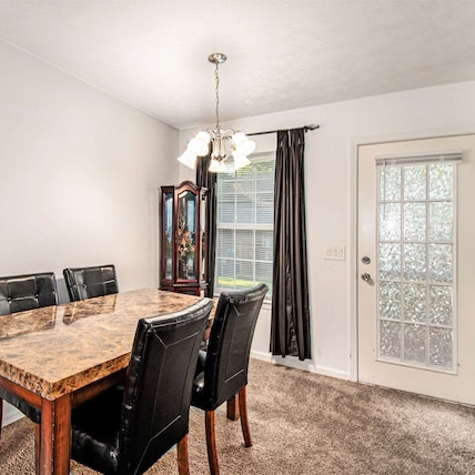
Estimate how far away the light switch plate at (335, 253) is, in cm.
311.9
